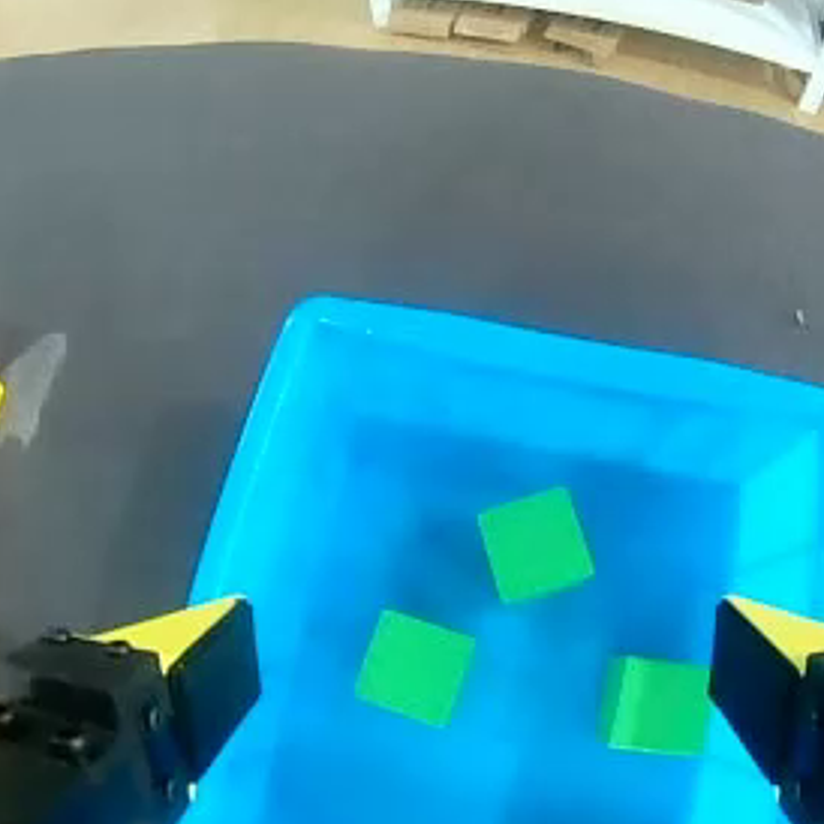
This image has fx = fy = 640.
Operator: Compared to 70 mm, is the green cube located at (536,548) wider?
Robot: No.
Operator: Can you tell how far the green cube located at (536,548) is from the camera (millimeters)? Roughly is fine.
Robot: Close to 186 mm.
